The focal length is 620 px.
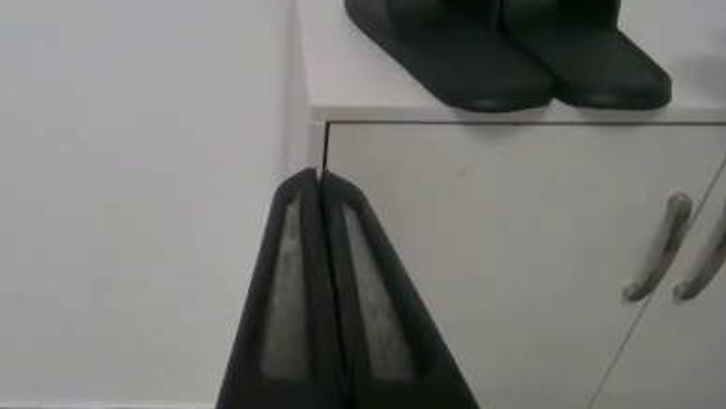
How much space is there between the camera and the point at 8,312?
696 mm

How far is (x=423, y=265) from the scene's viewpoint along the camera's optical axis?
0.38 m

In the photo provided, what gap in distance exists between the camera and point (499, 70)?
330 mm

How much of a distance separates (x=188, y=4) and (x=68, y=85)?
0.14m

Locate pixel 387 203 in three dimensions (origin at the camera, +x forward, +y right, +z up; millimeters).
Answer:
(347, 12, 1)

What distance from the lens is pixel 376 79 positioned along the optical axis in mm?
334

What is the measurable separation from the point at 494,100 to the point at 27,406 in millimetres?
805

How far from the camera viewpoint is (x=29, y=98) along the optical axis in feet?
1.79

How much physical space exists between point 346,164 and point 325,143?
16 mm

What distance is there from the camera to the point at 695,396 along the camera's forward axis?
51.4 centimetres

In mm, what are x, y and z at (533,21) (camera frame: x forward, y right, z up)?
(389, 100, 110)

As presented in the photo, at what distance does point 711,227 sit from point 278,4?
1.194 feet

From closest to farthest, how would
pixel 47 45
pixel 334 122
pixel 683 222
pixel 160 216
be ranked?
pixel 334 122
pixel 683 222
pixel 47 45
pixel 160 216

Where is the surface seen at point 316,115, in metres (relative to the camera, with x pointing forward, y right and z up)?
(0.307, -0.024, 0.045)

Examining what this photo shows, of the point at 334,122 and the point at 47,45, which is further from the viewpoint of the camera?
the point at 47,45

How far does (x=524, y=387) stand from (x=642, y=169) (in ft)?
0.64

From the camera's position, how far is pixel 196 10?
52.7 centimetres

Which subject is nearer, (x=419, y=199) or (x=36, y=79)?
(x=419, y=199)

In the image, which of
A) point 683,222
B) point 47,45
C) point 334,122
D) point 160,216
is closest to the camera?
point 334,122

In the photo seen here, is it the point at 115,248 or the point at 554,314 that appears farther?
the point at 115,248

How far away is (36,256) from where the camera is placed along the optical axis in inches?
25.67

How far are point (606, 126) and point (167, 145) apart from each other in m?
0.41

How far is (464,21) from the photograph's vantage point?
381 mm
